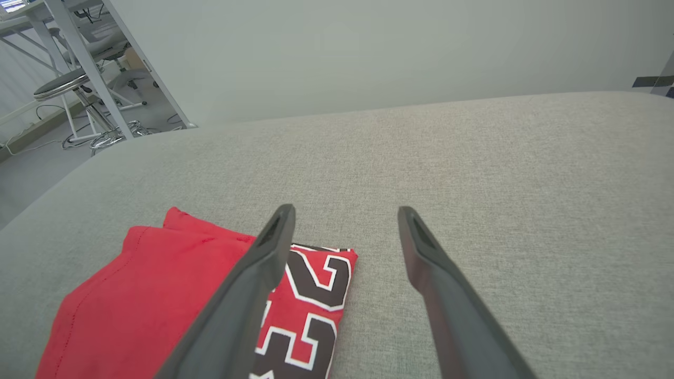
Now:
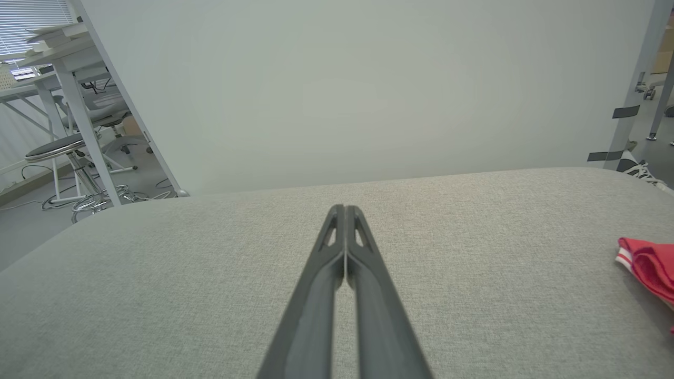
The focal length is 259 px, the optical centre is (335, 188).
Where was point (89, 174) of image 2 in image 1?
[101, 111]
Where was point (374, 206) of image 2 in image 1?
[388, 133]
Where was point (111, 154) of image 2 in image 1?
[119, 90]
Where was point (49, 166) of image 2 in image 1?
[61, 105]
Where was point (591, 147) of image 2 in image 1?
[636, 71]
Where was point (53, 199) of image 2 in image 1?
[71, 138]
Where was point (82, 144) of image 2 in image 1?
[86, 79]
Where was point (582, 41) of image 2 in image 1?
out of view
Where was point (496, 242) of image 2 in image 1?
[520, 171]
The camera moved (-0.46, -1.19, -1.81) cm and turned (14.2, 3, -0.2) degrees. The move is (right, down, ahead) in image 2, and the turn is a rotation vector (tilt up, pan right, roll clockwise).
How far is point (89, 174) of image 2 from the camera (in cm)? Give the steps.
In image 1: (101, 111)
Lens distortion: too large to triangulate
Estimated depth ~ 137.3 cm
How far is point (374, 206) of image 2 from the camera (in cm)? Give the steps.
In image 1: (388, 133)
Lens distortion: small
Corrected for the turn = (388, 133) rotated by (-14.2, -3, 0.2) degrees = (373, 198)
Disparity in y = 198 - 206 = -8 px, too small to triangulate
Estimated depth ~ 37.4 cm
